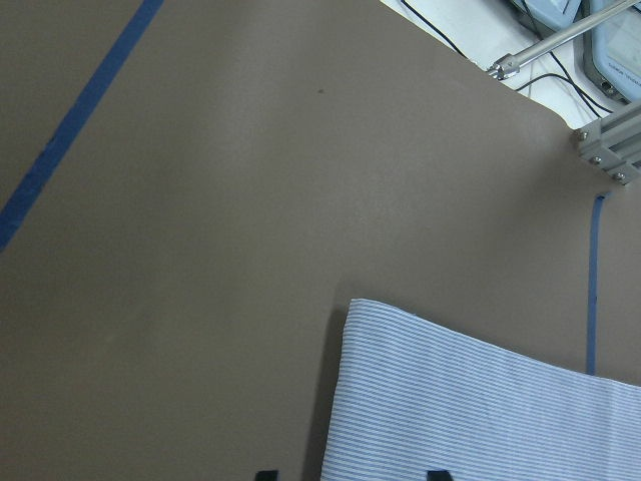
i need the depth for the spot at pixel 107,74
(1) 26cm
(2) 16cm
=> (1) 26cm
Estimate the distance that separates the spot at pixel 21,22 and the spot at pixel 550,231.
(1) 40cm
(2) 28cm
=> (1) 40cm
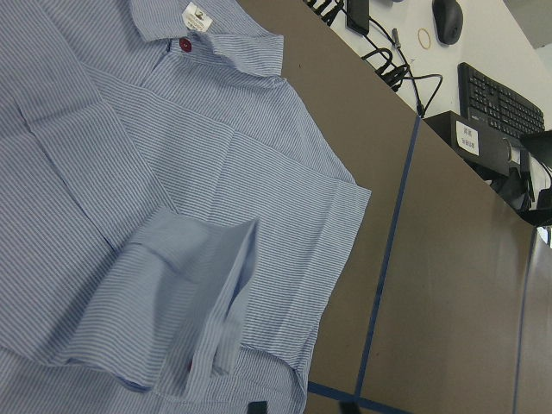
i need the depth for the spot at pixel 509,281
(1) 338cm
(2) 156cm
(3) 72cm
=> (3) 72cm
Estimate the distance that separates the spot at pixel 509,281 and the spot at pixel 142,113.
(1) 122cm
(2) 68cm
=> (2) 68cm
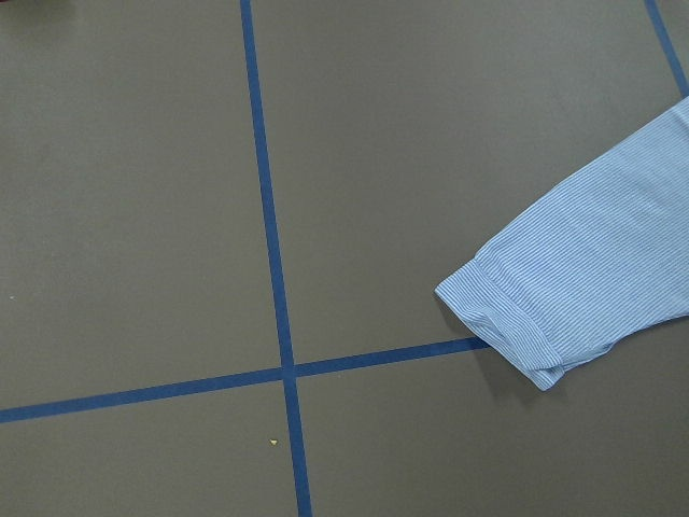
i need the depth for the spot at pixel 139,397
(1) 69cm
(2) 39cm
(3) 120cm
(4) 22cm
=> (2) 39cm
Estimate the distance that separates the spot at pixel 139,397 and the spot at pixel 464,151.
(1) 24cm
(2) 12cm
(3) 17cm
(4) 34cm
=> (4) 34cm
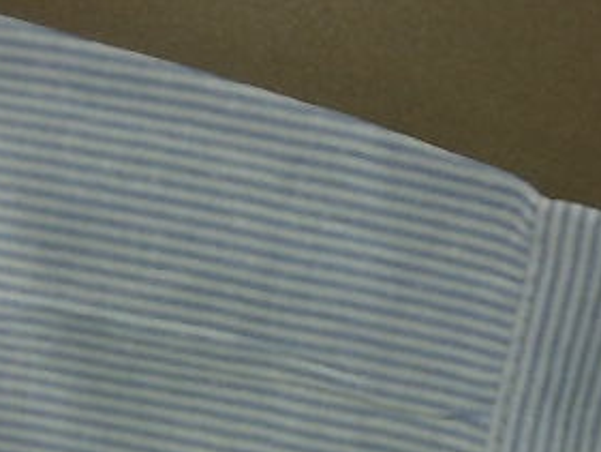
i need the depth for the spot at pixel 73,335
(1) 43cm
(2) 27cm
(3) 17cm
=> (3) 17cm
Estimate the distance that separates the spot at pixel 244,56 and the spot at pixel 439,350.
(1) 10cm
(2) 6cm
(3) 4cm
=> (2) 6cm
